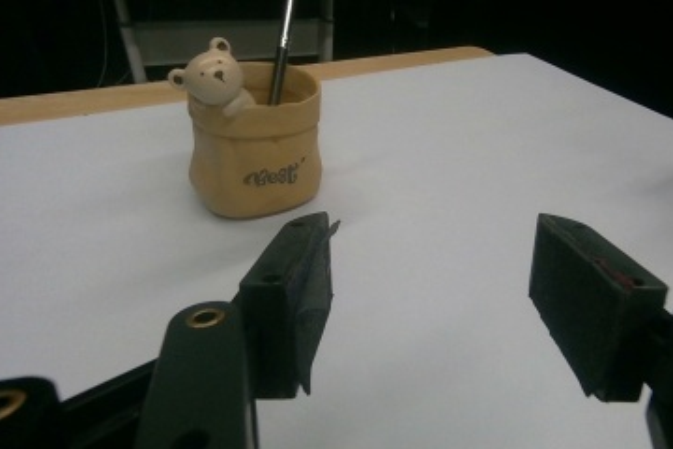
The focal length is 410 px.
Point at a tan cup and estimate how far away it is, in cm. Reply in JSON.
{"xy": [257, 156], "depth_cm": 23.7}
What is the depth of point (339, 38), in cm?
222.1
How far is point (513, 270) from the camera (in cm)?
26.5
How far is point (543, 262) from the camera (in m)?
0.095
